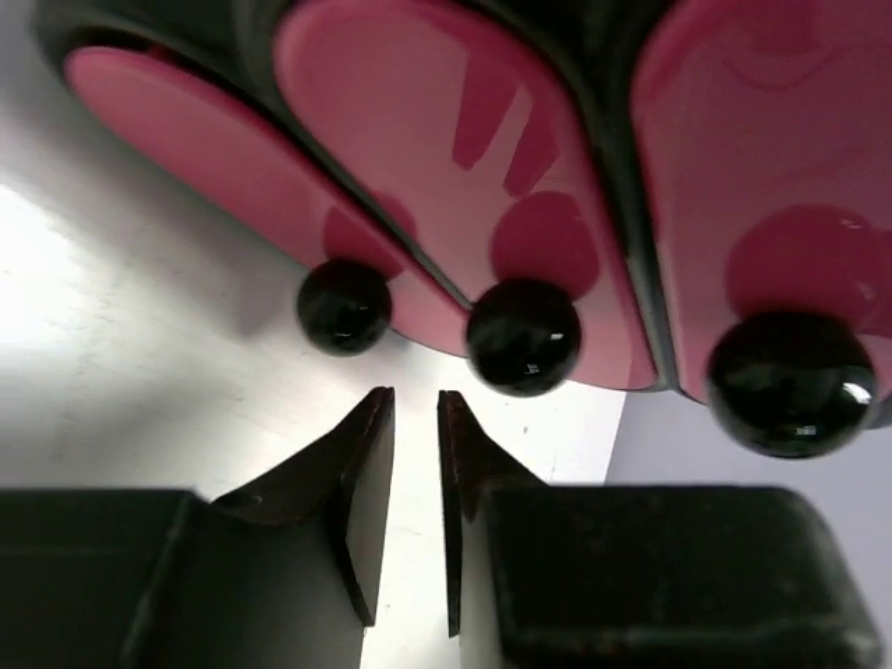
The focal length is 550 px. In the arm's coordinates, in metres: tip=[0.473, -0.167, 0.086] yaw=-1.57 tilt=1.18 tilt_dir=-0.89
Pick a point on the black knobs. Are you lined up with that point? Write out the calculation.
Black knobs: at (523, 337)
Going straight down, the gripper lands at: (415, 401)
Gap right in the image ≈ 0.001 m
Gap up in the image ≈ 0.022 m
Image right, in the arm's axes = (cos(yaw), sin(yaw)) = (cos(-1.57), sin(-1.57)) = (0.001, -1.000)
Image up, in the arm's axes = (-sin(yaw), cos(yaw)) = (1.000, 0.001)
Move = gap right × image right + gap up × image up = 0.001 × (0.001, -1.000) + 0.022 × (1.000, 0.001) = (0.022, -0.001) m
Target = tip + move = (0.473, -0.167) + (0.022, -0.001) = (0.495, -0.168) m
Distance to move = √(0.022² + (-0.001)²) = 0.022 m
Lined up (within 0.02 m)? 0.022 ≥ 0.02, so no
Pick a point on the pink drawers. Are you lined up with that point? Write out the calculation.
Pink drawers: at (418, 154)
Going straight down, the gripper lands at: (415, 401)
Gap right in the image ≈ -0.031 m
Gap up in the image ≈ 0.062 m
Image right, in the arm's axes = (cos(yaw), sin(yaw)) = (cos(-1.57), sin(-1.57)) = (0.001, -1.000)
Image up, in the arm's axes = (-sin(yaw), cos(yaw)) = (1.000, 0.001)
Move = gap right × image right + gap up × image up = -0.031 × (0.001, -1.000) + 0.062 × (1.000, 0.001) = (0.062, 0.031) m
Target = tip + move = (0.473, -0.167) + (0.062, 0.031) = (0.535, -0.136) m
Distance to move = √(0.062² + 0.031²) = 0.069 m
Lined up (within 0.02 m)? 0.069 ≥ 0.02, so no
